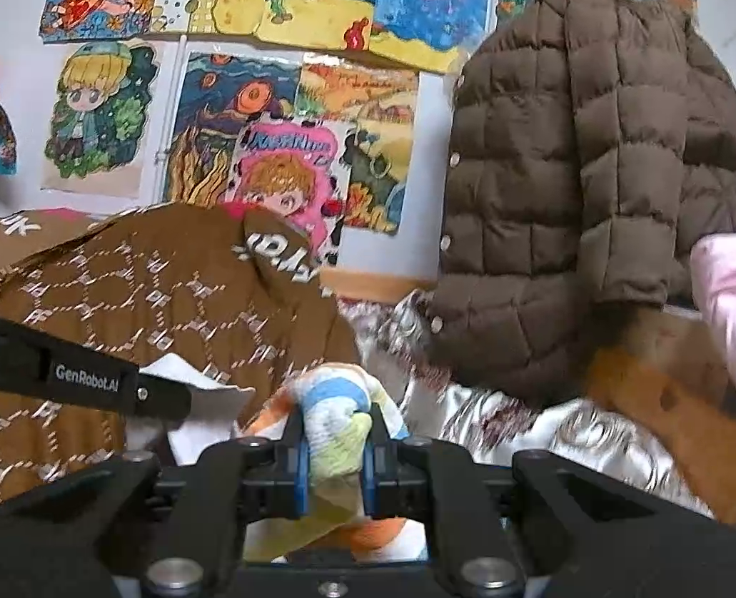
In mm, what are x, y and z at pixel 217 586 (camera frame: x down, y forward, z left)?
(34, 55, 18)

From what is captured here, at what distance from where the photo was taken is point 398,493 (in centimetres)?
9.8

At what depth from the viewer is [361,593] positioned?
5.6 centimetres

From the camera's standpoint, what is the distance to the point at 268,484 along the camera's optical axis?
94mm

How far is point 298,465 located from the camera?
105 millimetres

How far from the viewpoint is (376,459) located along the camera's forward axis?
0.353 ft

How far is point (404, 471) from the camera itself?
102 mm

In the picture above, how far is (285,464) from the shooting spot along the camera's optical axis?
0.103 meters

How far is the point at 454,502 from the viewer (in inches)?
3.08

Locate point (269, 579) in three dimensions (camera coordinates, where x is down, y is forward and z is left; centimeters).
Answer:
(3.4, 5.7, 1.2)

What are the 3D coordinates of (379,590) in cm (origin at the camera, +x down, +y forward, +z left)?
(3.4, 5.6, -0.2)

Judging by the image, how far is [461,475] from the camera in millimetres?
90
